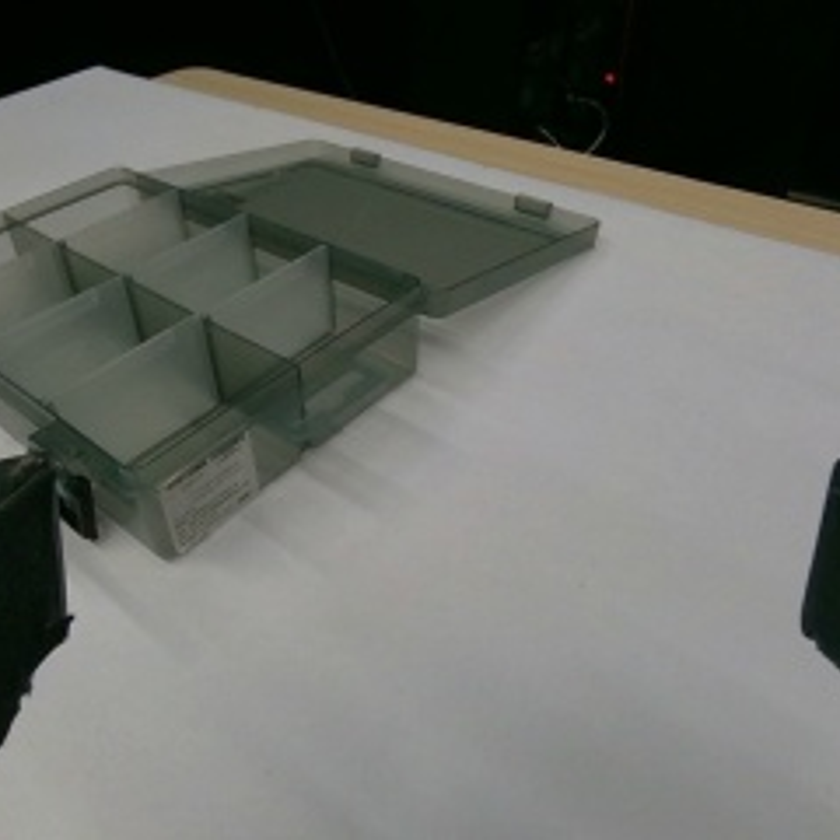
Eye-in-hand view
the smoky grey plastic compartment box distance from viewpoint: 25.7 centimetres
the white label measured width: 3.3 centimetres
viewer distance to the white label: 23.5 centimetres
